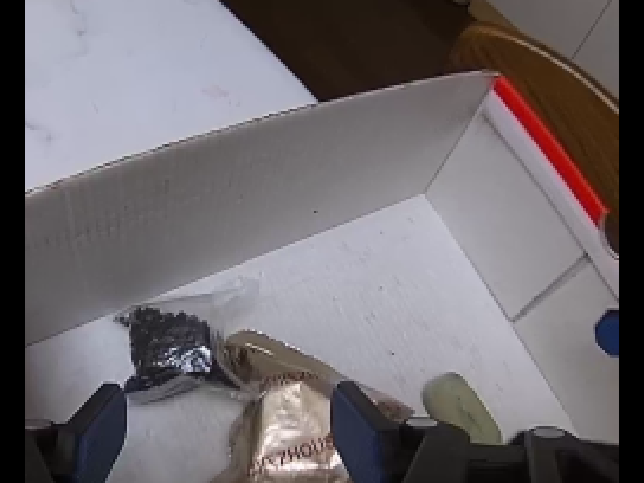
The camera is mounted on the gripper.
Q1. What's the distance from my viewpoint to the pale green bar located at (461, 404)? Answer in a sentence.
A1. The scene depth at the pale green bar located at (461, 404) is 0.285m.

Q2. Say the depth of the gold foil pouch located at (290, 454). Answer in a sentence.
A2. The picture puts the gold foil pouch located at (290, 454) at a depth of 0.229m.

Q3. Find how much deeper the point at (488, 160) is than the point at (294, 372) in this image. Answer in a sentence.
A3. In this image, the point at (488, 160) is behind the point at (294, 372) by roughly 0.063m.

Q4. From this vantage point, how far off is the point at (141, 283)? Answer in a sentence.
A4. In this image, the depth of the point at (141, 283) is roughly 0.268m.

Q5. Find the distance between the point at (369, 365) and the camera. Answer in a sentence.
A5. Relative to the camera, the point at (369, 365) sits at a depth of 0.303m.

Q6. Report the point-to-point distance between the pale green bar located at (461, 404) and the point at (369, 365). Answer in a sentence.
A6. The distance separating the pale green bar located at (461, 404) and the point at (369, 365) is roughly 0.054m.

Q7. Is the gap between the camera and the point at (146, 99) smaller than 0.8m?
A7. yes

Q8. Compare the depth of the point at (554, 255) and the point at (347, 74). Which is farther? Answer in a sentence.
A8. Of the two, the point at (554, 255) and the point at (347, 74), the farther is the point at (347, 74).

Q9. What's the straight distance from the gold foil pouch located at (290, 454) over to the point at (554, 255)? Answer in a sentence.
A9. In the real scene, the gold foil pouch located at (290, 454) and the point at (554, 255) are separated by 0.173m, point to point.

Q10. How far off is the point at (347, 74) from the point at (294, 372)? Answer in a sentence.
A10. Going straight from the point at (294, 372) to the point at (347, 74) covers 1.447m.

